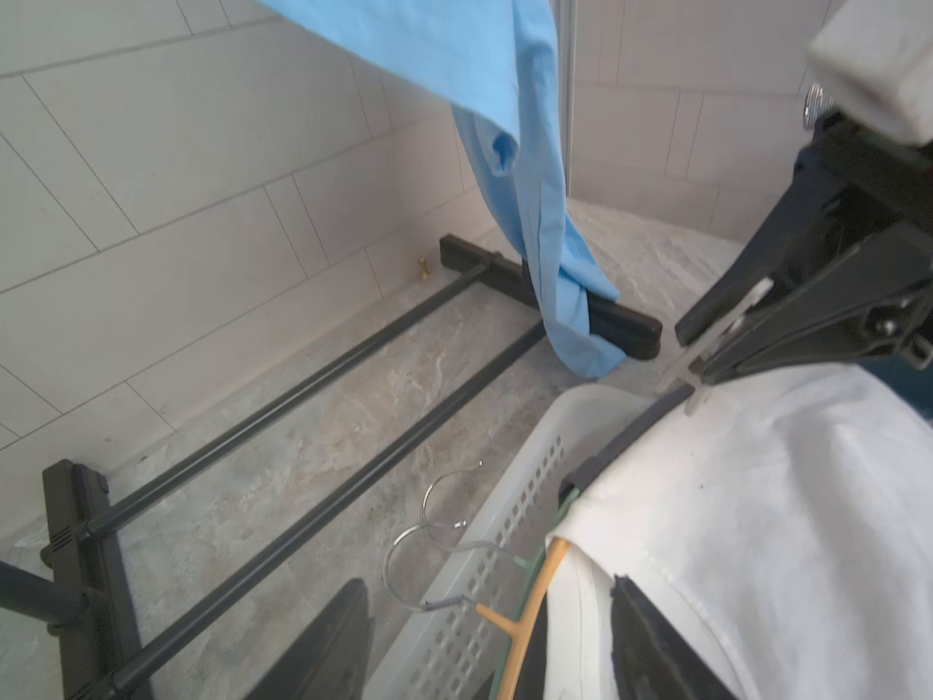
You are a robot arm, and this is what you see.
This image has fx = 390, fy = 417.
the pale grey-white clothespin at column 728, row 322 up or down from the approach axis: up
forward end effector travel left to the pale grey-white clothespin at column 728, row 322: 10.9 centimetres
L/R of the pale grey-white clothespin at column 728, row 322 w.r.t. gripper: right
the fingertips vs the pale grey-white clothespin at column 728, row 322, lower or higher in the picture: lower
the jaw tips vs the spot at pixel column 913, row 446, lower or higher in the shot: lower
